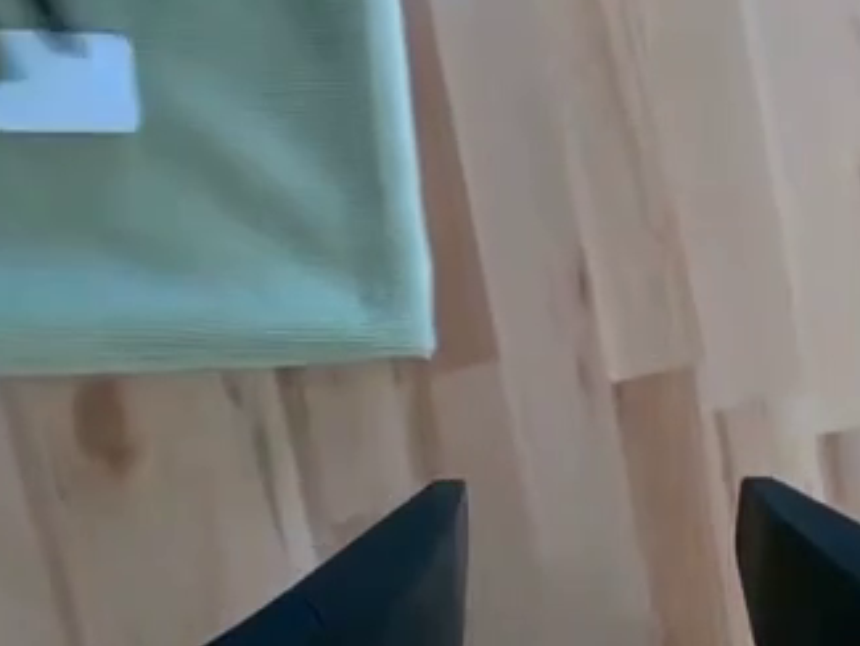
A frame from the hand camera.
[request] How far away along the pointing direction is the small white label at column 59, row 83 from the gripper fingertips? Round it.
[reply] That'd be 23 cm.
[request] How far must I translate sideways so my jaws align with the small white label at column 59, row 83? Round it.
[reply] Approximately 18 cm left.
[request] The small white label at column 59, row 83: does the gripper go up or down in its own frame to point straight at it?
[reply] Shift up.
